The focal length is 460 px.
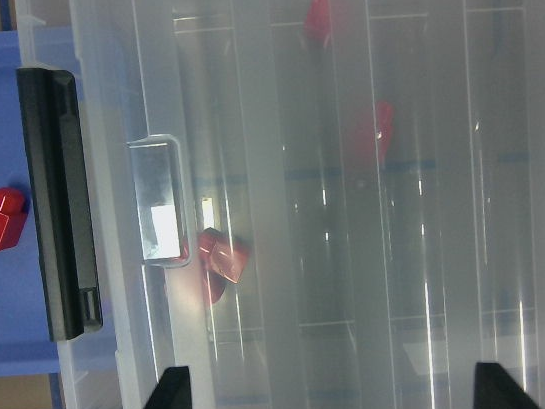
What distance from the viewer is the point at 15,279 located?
49.2cm

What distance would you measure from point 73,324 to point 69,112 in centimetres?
14.1

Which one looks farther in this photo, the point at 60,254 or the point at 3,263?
the point at 3,263

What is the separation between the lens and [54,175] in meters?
0.309

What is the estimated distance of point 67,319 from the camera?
314mm

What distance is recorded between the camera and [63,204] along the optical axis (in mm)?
313

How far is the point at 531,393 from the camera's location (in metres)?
0.295

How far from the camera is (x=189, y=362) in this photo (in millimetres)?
324

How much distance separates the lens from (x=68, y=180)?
31.5 centimetres

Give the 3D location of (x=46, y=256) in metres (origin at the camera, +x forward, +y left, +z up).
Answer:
(0.310, 0.148, -0.034)

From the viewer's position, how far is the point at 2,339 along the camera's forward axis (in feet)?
1.639

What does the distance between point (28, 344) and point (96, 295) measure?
23.6cm

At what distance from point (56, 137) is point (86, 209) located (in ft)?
0.165

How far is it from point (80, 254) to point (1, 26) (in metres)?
0.295

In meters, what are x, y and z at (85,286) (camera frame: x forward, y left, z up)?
(0.320, 0.126, -0.056)

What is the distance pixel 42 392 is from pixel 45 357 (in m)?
0.053

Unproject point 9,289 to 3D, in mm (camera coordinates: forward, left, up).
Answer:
(494, 273, -89)

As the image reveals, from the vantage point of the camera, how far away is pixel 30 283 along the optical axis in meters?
0.492

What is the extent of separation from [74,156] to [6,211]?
0.201 m
